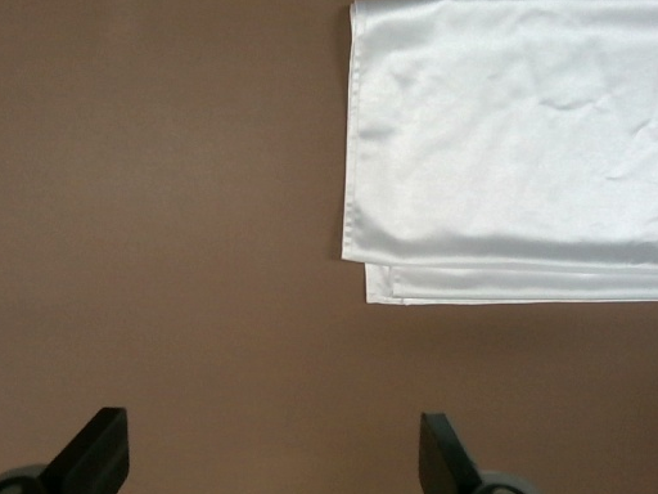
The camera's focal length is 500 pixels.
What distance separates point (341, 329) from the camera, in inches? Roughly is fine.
About 24 in from the camera.
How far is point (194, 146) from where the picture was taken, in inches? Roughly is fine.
Maybe 24 in.
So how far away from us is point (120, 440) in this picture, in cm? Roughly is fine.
It's roughly 14 cm from the lens.
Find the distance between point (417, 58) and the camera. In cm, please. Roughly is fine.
About 59 cm from the camera.
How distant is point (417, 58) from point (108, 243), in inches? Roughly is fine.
Best guess: 17 in.
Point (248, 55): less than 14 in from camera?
no
